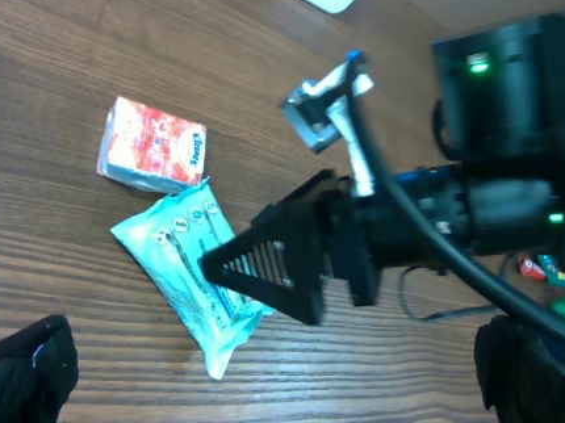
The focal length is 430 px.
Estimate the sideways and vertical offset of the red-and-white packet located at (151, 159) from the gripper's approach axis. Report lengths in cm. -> Left by 9.2 cm and down by 4.3 cm.
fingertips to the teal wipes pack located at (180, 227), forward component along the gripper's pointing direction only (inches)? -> Roughly 7.2 in.
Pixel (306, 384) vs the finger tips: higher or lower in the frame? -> Lower.
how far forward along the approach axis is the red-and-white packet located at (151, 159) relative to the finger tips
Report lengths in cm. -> Roughly 20.8 cm.
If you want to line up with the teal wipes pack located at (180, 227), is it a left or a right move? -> Left.
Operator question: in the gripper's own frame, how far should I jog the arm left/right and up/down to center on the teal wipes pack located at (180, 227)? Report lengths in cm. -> Left by 7.0 cm and down by 8.3 cm.
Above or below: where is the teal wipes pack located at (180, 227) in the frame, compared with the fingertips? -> Above.
